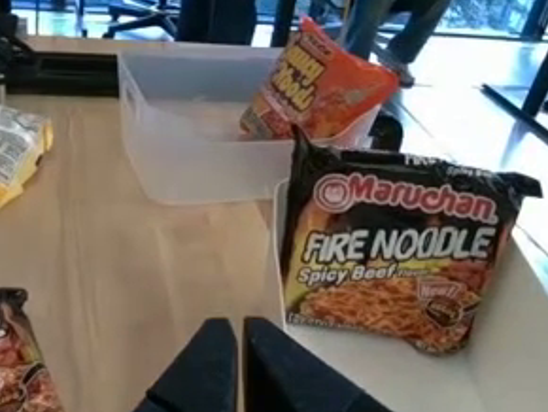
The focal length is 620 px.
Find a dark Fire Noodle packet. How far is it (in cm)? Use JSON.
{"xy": [401, 256], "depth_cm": 35.4}
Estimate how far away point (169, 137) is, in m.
0.446
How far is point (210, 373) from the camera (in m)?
0.081
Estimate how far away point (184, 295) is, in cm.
40.2
